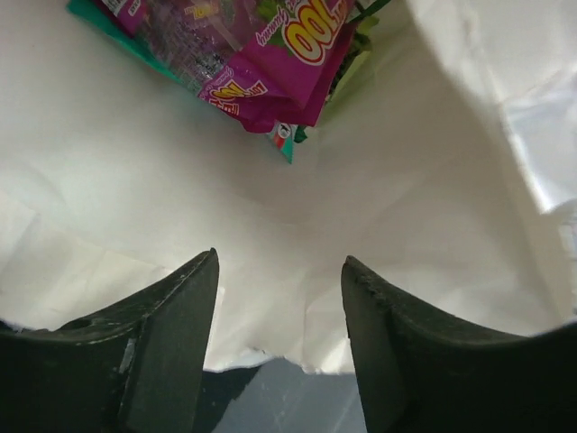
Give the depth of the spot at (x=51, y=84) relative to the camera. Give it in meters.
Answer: 0.202 meters
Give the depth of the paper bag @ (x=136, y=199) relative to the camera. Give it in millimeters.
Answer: 239 millimeters
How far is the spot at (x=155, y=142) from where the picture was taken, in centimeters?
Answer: 24.8 centimeters
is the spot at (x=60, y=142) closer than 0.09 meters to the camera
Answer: no
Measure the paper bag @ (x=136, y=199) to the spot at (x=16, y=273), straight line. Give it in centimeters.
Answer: 7.9 centimeters
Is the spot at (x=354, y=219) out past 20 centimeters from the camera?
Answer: yes
